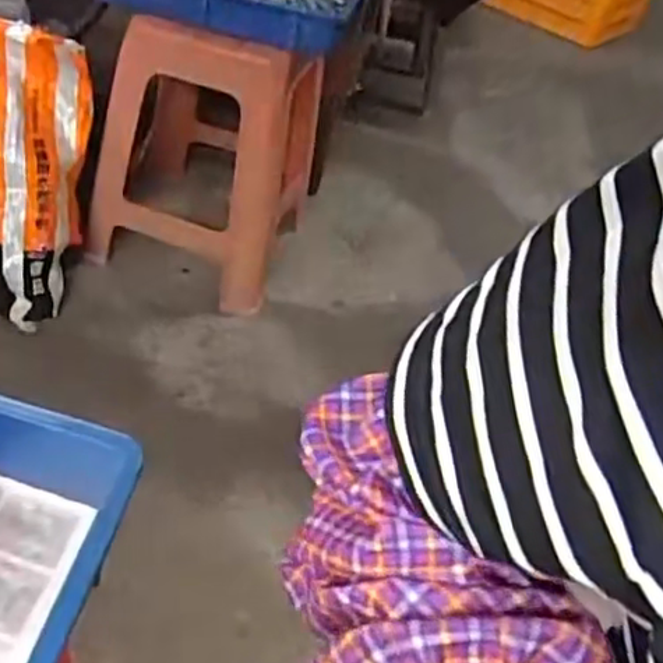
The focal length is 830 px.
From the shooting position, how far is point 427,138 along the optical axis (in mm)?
2192

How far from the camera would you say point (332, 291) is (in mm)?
1556

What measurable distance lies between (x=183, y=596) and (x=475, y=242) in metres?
1.462

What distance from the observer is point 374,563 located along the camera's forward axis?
0.331 metres

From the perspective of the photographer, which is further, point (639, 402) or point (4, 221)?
point (4, 221)

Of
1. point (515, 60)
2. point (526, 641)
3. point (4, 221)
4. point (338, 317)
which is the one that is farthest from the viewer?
point (515, 60)

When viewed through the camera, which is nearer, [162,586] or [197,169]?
[162,586]

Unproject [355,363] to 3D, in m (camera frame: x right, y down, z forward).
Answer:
(0.034, 0.051, 1.514)

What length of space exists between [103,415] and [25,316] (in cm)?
22.2

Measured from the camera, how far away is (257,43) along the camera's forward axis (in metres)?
1.199

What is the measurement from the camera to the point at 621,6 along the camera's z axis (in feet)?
8.359

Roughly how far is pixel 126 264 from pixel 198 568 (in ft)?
1.880

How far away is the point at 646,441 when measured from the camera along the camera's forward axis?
0.237m

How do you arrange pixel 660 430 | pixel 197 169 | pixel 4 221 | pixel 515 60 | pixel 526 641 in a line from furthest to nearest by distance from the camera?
pixel 515 60 → pixel 197 169 → pixel 4 221 → pixel 526 641 → pixel 660 430

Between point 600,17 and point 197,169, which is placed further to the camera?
point 600,17

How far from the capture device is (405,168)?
2173 millimetres

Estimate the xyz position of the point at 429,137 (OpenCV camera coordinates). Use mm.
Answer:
(245, -515, 2193)

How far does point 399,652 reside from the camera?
30.4 centimetres

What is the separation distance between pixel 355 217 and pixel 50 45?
68.8 cm

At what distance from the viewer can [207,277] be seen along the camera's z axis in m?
1.474

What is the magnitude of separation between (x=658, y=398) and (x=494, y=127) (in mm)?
2181

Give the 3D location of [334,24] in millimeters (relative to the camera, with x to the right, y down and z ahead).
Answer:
(1, -469, 1236)

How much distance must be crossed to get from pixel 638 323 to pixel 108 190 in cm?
125.4
